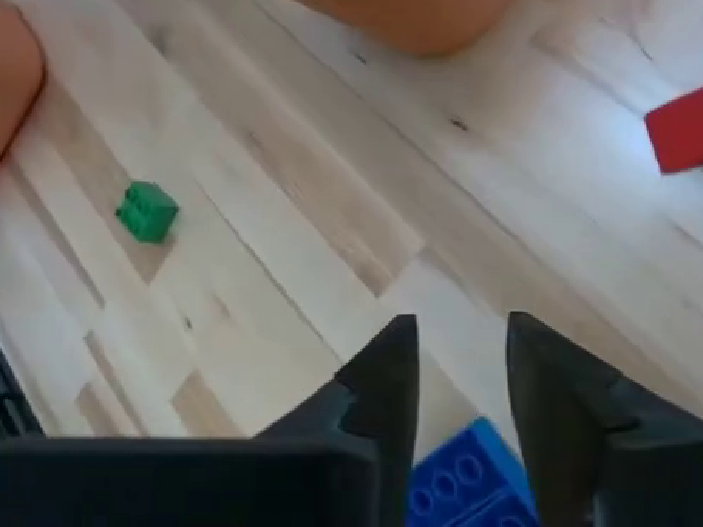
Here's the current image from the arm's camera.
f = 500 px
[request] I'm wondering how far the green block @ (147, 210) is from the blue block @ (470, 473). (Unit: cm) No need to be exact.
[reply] 27 cm
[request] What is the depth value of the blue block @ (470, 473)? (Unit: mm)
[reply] 236 mm
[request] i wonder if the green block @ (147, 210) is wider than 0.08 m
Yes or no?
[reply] no
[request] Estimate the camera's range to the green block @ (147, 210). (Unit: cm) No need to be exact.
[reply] 34 cm
